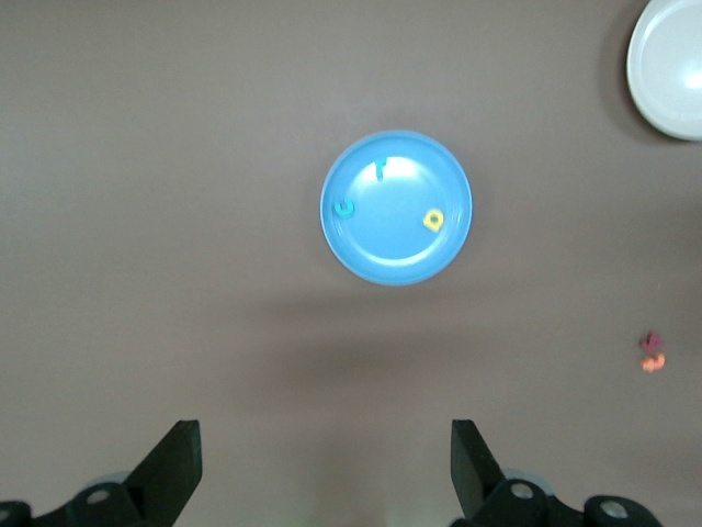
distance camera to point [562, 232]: 579 millimeters
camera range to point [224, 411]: 632 millimeters
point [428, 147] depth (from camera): 549 millimeters
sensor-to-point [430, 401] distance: 623 millimeters
